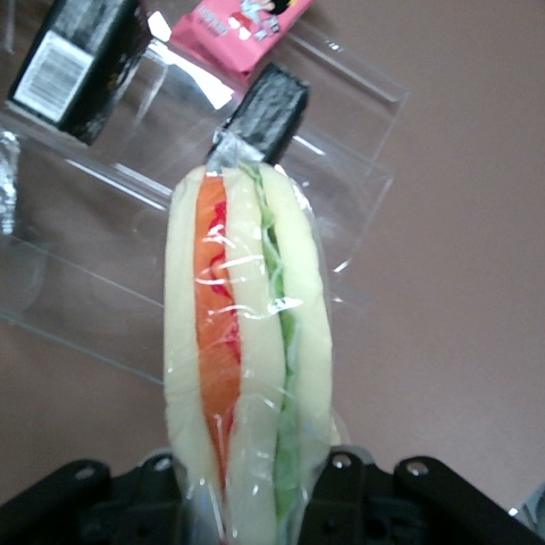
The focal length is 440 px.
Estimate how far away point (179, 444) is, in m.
0.108
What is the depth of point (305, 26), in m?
0.343
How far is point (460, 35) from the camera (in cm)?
36.9
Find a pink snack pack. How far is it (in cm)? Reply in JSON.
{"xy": [231, 34], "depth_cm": 26.9}
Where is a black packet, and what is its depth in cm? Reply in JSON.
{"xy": [90, 44], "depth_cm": 18.7}
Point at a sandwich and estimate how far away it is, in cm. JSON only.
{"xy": [246, 315], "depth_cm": 11.6}
